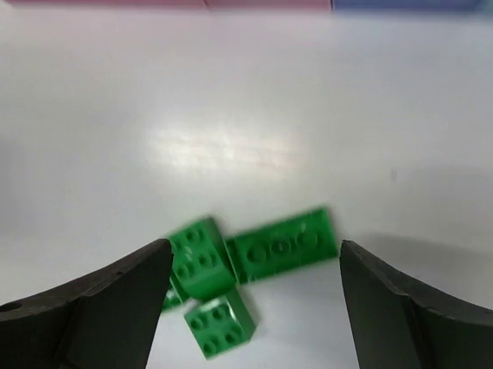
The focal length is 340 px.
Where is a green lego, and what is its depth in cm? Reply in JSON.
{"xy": [222, 325], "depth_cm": 20.0}
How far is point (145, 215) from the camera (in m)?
0.224
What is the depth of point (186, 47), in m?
0.209
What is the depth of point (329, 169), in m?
0.199
